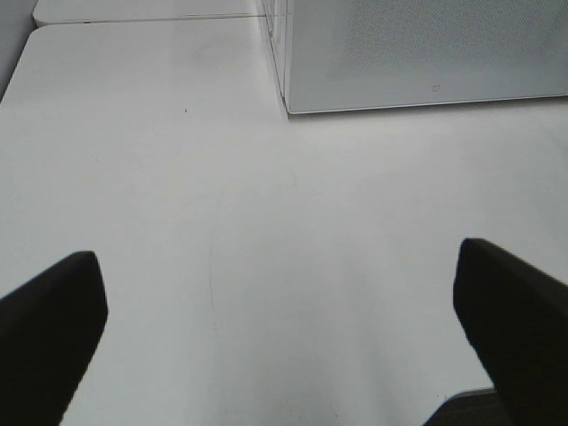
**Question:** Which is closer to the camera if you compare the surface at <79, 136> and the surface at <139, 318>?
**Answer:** the surface at <139, 318>

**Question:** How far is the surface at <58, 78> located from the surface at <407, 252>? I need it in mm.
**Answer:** approx. 489 millimetres

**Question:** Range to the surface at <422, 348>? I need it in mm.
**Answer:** approx. 361 millimetres

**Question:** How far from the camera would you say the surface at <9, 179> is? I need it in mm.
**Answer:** approx. 466 millimetres

